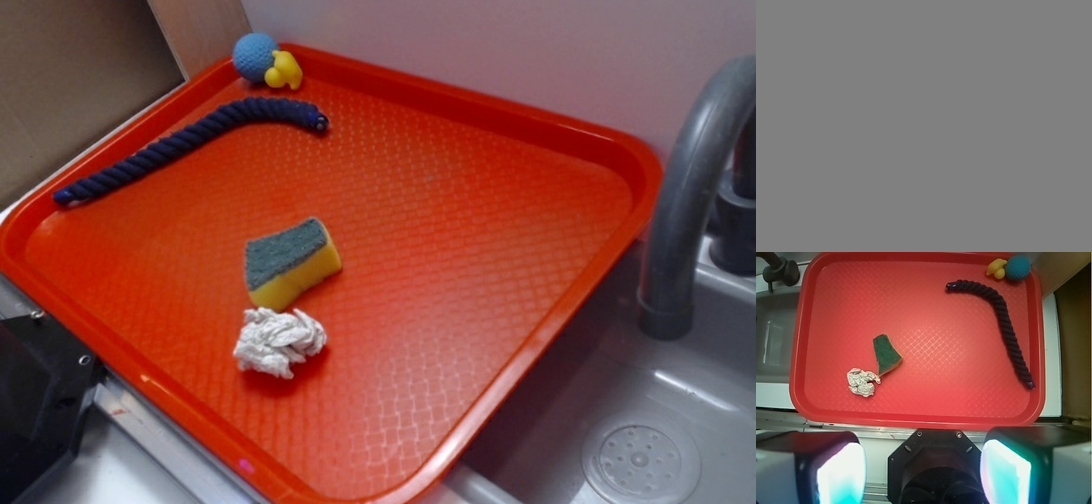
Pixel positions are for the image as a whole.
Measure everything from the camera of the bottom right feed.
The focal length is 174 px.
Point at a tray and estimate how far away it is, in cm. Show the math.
Position in the image: (914, 409)
Endpoints: (794, 341), (1042, 341)
Size in pixels = 1042 − 794 = 248 px
Real size ≈ 40.5 cm
Distance = focal length × real size ÷ size in pixels = 174 × 40.5 ÷ 248 = 28.4 cm
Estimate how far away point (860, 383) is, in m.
0.27
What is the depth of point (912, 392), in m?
0.28
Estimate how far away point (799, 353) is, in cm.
28.1
